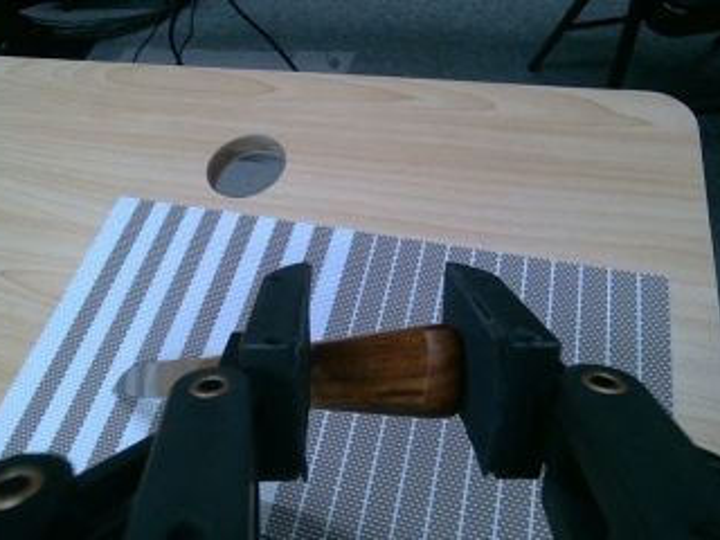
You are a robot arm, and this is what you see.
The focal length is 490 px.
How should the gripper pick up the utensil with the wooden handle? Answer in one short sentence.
Close the jaws firmly around the wooden handle and lift it straight up.
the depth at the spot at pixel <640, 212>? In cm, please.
25.5 cm
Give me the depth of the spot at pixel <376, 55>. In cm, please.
132.2 cm
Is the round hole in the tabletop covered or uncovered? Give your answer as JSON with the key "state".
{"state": "uncovered"}
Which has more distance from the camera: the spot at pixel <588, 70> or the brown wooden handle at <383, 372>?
The spot at pixel <588, 70>
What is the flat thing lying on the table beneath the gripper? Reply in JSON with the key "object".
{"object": "striped placemat"}
